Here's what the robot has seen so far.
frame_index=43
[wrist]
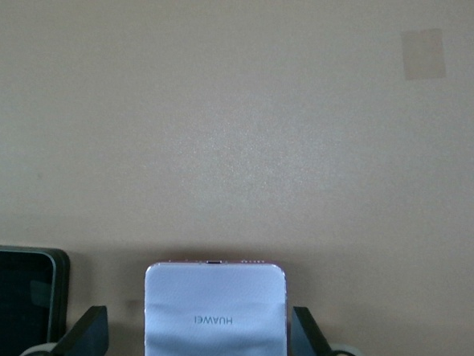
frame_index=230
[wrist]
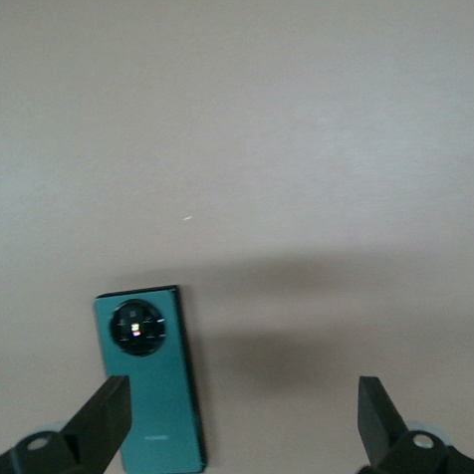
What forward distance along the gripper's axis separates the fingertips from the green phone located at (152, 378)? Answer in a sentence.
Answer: Measured along the approach axis, the fingertips are short of the green phone located at (152, 378) by 14.2cm.
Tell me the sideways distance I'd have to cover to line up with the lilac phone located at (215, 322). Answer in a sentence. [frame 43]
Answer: To line the gripper up with the lilac phone located at (215, 322), it needs to move 0.9cm to the right.
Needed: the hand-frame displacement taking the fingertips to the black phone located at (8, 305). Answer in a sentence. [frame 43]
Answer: The displacement from the fingertips to the black phone located at (8, 305) in the end-effector frame is 10.5cm to the left, 0.3cm up and 0.4cm forward.
